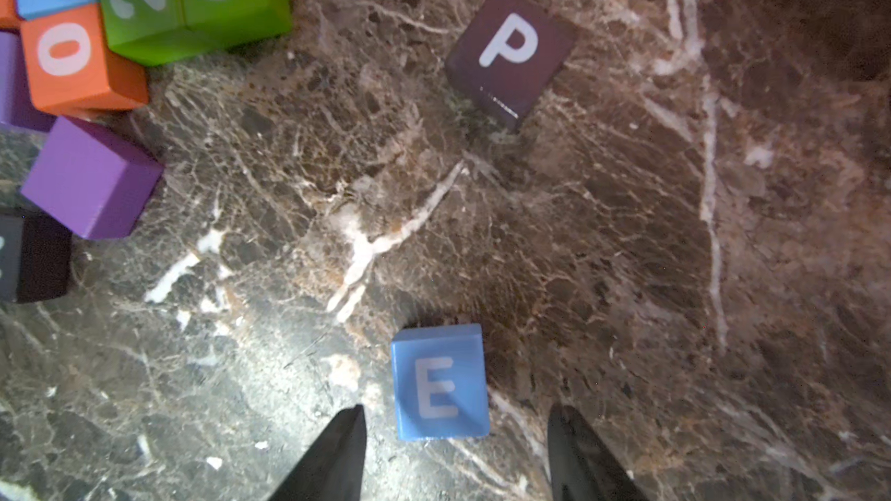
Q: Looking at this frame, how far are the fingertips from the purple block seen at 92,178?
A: approximately 14.2 cm
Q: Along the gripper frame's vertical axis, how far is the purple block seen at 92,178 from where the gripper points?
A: up 4.8 cm
